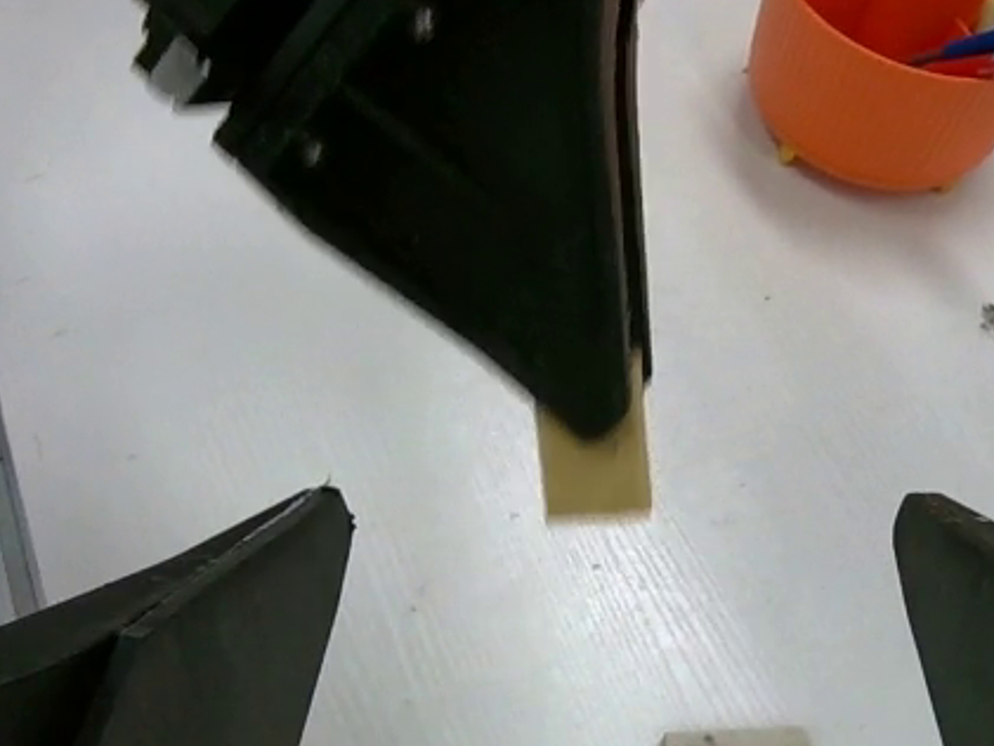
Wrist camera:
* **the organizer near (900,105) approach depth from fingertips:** 30 cm
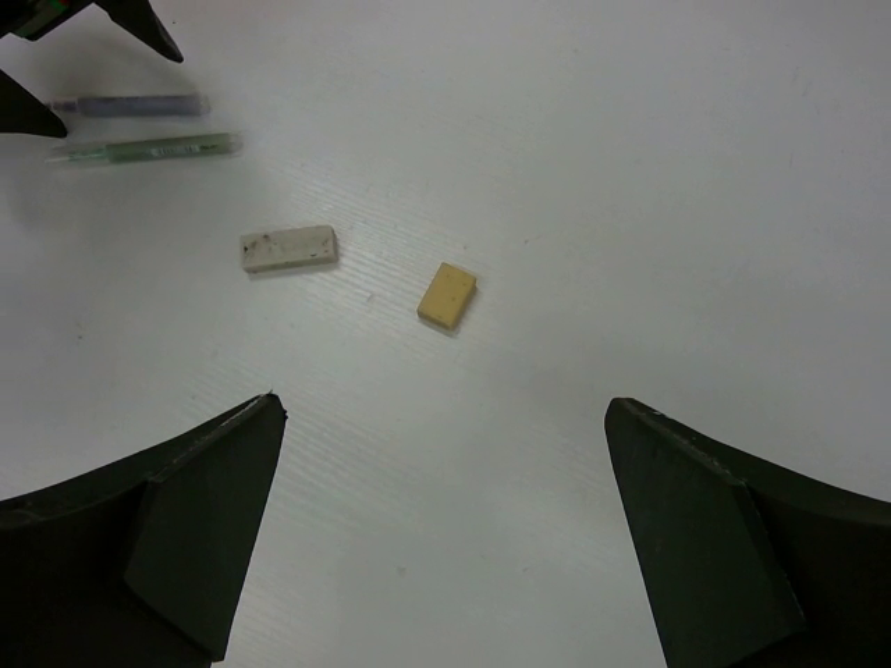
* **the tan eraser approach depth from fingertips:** 13 cm
